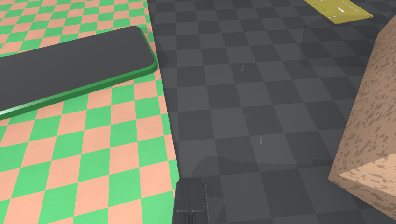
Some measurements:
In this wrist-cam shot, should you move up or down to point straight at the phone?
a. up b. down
a.
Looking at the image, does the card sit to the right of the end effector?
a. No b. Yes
b.
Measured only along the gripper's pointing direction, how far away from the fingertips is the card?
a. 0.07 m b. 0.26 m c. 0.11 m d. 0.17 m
d.
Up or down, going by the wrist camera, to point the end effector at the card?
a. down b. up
b.
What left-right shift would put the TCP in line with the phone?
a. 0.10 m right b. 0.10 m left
b.
